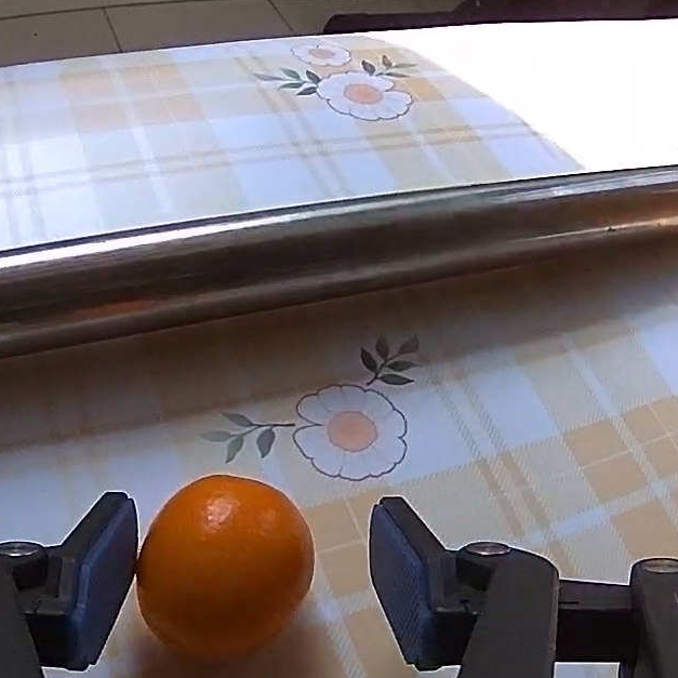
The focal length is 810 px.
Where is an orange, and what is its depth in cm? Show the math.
Pixel: (227, 565)
Opposite edges: (180, 655), (266, 483)
Span in the image = √((266 - 180)² + (655 - 483)²) = 192 px
Real span ≈ 3.9 cm
Depth = focal length · real span / span in the image = 810 · 3.9 / 192 = 16.5 cm
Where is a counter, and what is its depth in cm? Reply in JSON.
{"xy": [643, 456], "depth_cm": 21.5}
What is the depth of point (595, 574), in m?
0.189
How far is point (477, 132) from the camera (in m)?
0.316
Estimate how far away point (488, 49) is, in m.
0.374
